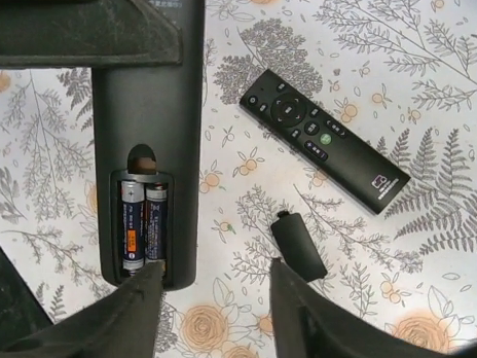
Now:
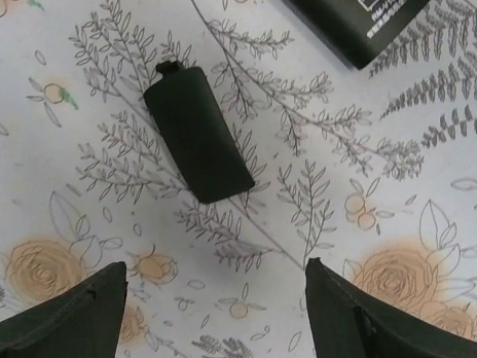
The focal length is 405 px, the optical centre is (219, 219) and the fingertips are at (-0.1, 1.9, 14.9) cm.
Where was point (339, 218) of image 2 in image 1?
[378, 296]
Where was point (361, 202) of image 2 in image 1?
[390, 286]
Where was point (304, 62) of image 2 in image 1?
[350, 212]
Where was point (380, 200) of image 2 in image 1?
[401, 285]
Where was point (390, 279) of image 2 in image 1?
[416, 337]
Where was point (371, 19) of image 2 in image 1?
[379, 191]
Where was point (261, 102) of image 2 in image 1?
[329, 231]
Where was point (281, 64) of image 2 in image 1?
[338, 213]
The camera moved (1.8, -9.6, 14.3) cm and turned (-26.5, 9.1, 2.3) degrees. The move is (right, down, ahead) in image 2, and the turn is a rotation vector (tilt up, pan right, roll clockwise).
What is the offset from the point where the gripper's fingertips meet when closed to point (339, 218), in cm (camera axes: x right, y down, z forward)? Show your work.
In image 1: (378, 296)
Lens distortion: small
Without the rotation = (378, 296) rotated by (26.5, -9.1, -2.3) degrees = (308, 100)
Shift in y = 100 - 218 = -118 px
Pixels from centre = 100 - 219 = -119 px
Depth = (focal length * move down - pixels from centre * move ahead) / shift = (405 * (-9.6) - (-119) * 14.3) / (-118) = (-3888 - (-1701.7)) / (-118) = -2186.3 / (-118) = 18.5 cm
Right of the camera = (x - centre x) * depth / focal length = (339 - 219) * 18.5 / 405 = 5.5 cm
Down from the camera = (y - centre y) * depth / focal length = (218 - 219) * 18.5 / 405 = 0.0 cm
From the fingertips = (right, down, depth) - fingertips = (5.5, 0.0, 18.5) - (-0.1, 1.9, 14.9) = (5.6, -1.9, 3.6) cm
Would closing now pinch that exact spot? no
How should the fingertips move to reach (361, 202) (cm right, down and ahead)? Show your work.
In image 1: (390, 286)
Lens distortion: small
Without the rotation = (390, 286) rotated by (26.5, -9.1, -2.3) degrees = (321, 90)
Shift in y = 90 - 202 = -112 px
Pixels from centre = 90 - 219 = -129 px
Depth = (focal length * move down - pixels from centre * move ahead) / shift = (405 * (-9.6) - (-129) * 14.3) / (-112) = (-3888 - (-1844.7)) / (-112) = -2043.3 / (-112) = 18.2 cm
Right of the camera = (x - centre x) * depth / focal length = (361 - 219) * 18.2 / 405 = 6.4 cm
Down from the camera = (y - centre y) * depth / focal length = (202 - 219) * 18.2 / 405 = -0.8 cm
From the fingertips = (right, down, depth) - fingertips = (6.4, -0.8, 18.2) - (-0.1, 1.9, 14.9) = (6.5, -2.7, 3.3) cm
Would closing now pinch that exact spot? no
